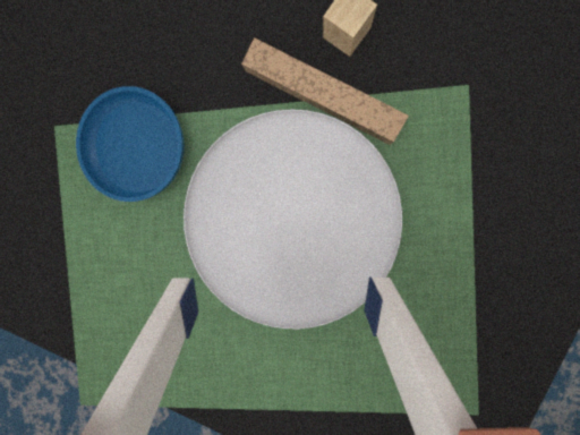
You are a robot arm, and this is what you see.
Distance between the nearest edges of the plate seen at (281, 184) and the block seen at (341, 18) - 6.8 cm
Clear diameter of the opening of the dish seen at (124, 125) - 11.1 cm
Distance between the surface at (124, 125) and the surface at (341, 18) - 25.0 cm
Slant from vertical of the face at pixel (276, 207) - 90 degrees
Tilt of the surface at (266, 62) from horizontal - 0 degrees
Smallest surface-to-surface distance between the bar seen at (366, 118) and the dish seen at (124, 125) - 8.6 cm
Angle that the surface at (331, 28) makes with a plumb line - 1 degree
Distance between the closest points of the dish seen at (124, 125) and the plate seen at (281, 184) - 1.8 cm
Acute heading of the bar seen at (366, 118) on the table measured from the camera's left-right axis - 28 degrees
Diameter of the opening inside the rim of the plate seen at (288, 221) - 21.8 cm
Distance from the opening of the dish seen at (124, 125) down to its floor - 1.5 cm
